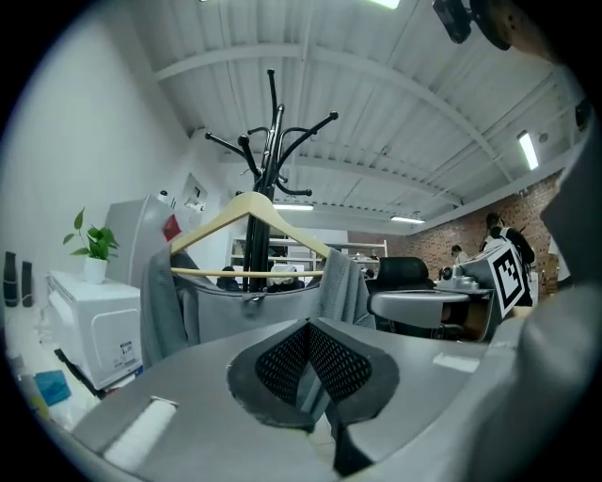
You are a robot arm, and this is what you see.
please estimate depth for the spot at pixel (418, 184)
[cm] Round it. Somewhere near 216cm.
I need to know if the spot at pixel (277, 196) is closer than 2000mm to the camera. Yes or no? No.
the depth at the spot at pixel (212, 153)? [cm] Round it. Estimated at 163cm.
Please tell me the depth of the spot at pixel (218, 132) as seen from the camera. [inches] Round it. The spot at pixel (218, 132) sits about 57in away.
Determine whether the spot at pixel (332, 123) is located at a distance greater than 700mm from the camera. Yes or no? Yes.
